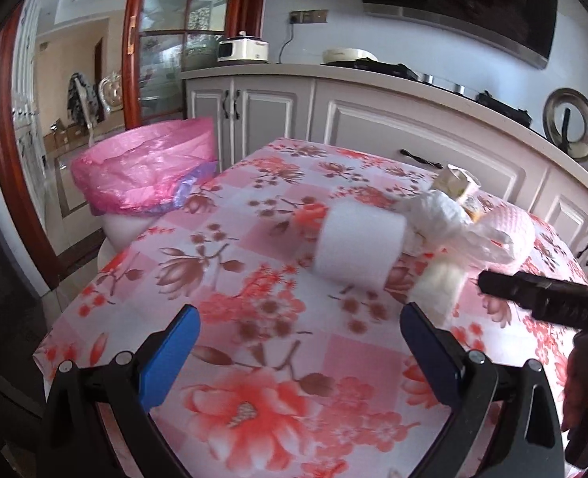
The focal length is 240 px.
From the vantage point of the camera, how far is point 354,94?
60.1cm

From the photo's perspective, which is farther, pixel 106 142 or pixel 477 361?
pixel 106 142

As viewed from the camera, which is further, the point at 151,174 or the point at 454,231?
the point at 151,174

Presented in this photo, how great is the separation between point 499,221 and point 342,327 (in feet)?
0.634

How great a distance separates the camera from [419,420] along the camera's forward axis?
11.3 centimetres

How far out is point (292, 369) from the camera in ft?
0.482

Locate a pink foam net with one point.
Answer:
(511, 223)

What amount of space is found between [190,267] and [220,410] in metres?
0.132

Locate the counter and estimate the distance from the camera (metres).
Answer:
(295, 70), 0.639 metres

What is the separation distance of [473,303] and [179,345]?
0.832 ft

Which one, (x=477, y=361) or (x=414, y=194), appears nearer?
(x=477, y=361)

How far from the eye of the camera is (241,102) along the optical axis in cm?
84.8

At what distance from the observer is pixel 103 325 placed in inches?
5.86

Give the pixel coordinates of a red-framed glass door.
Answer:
(136, 57)

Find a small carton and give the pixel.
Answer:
[457,184]

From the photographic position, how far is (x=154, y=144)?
242mm

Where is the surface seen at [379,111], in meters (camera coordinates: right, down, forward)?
(0.238, -0.359, 0.592)

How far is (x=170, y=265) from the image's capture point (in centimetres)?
21.3

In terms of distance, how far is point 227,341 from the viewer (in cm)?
16.0

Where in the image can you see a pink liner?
(147, 168)

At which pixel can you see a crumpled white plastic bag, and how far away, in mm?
[448,223], 197 mm

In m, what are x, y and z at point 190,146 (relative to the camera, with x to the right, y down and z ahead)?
(-0.138, -0.122, 0.287)

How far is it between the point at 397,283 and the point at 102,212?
0.380 meters
